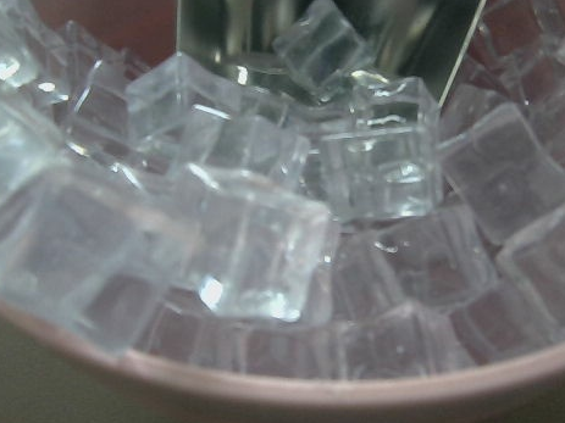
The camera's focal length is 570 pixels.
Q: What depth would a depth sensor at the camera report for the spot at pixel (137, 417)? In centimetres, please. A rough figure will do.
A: 20cm
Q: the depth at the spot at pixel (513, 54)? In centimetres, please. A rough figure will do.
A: 19cm
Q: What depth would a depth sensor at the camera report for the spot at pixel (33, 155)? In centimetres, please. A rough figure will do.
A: 10cm
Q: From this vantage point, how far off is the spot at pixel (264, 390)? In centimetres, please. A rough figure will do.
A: 9cm
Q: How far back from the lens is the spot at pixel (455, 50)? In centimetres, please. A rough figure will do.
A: 19cm
